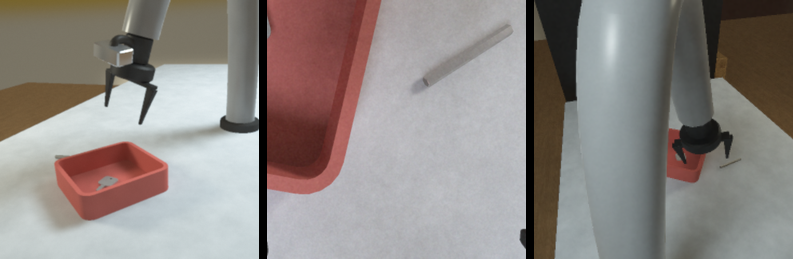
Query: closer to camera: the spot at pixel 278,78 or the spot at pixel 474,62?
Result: the spot at pixel 278,78
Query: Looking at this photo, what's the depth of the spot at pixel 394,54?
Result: About 20.1 centimeters from the camera.
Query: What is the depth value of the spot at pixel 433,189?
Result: 21.4 centimeters.
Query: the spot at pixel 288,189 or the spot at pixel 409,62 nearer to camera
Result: The spot at pixel 288,189, it seems.
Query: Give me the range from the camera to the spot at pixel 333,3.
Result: Depth: 18.5 centimeters.
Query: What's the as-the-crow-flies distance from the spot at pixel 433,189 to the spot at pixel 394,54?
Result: Just about 8.7 centimeters.
